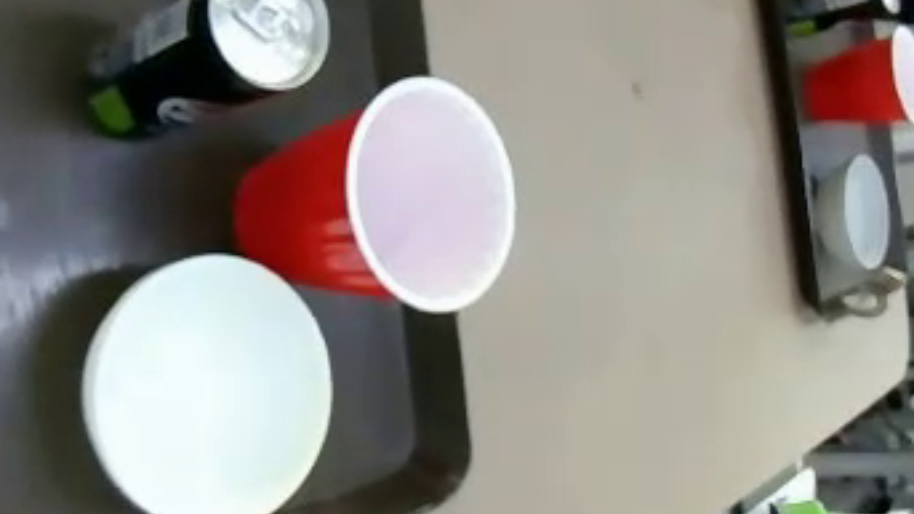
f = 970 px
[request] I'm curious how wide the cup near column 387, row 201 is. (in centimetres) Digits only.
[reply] 11.1
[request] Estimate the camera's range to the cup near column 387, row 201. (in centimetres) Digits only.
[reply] 44.8
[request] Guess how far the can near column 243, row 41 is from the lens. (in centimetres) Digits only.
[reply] 33.3
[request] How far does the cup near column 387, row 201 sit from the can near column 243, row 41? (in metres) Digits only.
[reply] 0.136
